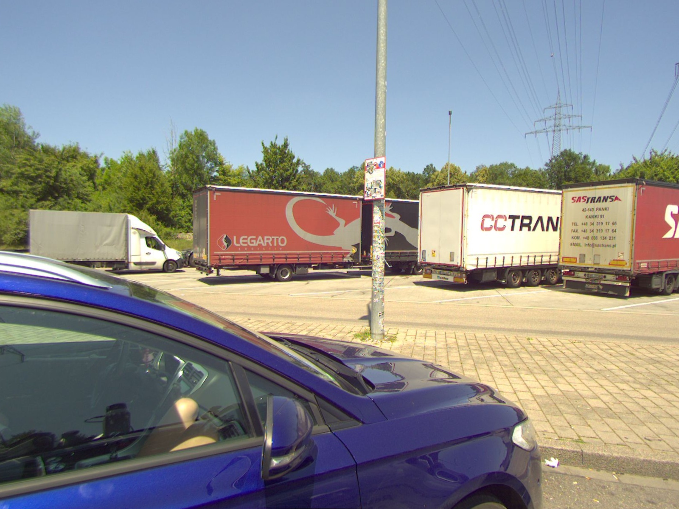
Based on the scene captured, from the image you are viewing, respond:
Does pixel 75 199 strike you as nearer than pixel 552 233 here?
No

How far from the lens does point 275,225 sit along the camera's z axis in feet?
61.4

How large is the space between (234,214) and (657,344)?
48.6ft

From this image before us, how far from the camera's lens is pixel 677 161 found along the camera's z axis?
38.2 m

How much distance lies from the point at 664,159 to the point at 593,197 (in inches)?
1199

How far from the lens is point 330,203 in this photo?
2026cm

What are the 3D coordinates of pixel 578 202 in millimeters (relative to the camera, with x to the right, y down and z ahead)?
(8925, -1894, 16051)

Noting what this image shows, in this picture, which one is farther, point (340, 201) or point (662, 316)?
point (340, 201)

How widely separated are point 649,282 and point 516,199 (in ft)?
17.8

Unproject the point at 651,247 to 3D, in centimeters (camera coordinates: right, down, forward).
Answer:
(1127, -23, 1560)

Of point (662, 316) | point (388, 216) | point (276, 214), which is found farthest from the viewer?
point (388, 216)

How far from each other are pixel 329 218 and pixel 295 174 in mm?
25074

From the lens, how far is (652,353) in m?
5.98

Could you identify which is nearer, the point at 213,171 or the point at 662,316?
the point at 662,316

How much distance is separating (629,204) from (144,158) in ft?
135

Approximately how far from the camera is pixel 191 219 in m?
19.1

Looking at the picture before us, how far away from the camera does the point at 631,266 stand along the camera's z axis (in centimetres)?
1498

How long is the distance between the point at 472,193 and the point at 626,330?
8752 mm

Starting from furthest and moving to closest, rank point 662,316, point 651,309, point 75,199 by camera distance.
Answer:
point 75,199 > point 651,309 > point 662,316

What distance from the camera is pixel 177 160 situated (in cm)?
4003

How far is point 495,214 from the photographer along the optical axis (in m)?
17.0

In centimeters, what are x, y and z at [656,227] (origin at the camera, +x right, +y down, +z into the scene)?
(1151, -93, 1569)

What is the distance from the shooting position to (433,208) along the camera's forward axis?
17212 mm
